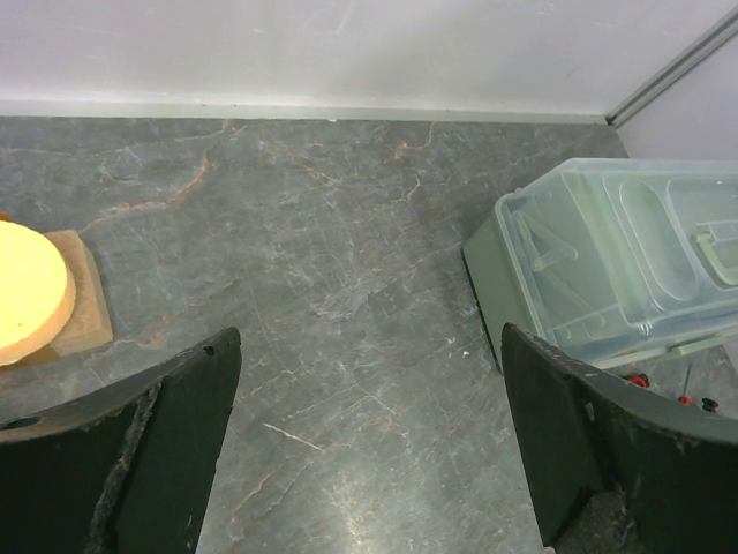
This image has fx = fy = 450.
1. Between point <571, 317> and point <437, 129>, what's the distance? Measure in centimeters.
My estimate is 36.8 cm.
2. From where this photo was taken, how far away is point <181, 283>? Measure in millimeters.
Roughly 468 mm from the viewpoint.
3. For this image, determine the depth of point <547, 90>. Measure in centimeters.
The camera is 76.2 cm from point <547, 90>.
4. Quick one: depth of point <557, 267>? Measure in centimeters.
Roughly 46.7 cm.
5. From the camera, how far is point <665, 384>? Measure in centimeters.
Estimated at 66.8 cm.
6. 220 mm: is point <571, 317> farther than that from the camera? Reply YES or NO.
YES
